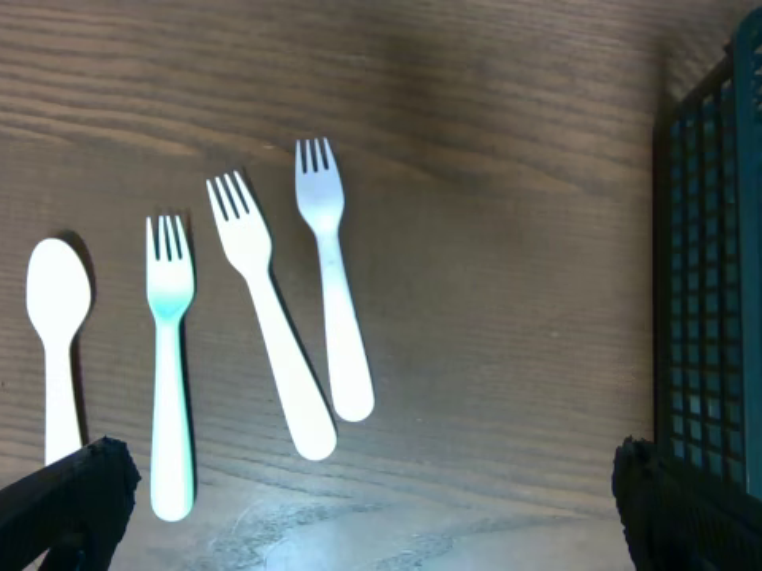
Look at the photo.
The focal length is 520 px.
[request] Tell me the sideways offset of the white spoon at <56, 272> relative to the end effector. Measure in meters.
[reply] 0.170 to the left
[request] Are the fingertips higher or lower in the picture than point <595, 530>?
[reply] higher
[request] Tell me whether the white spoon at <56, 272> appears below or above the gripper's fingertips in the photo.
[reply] above
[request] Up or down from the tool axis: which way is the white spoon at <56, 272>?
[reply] down
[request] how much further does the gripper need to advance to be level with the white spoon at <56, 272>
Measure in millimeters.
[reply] 182
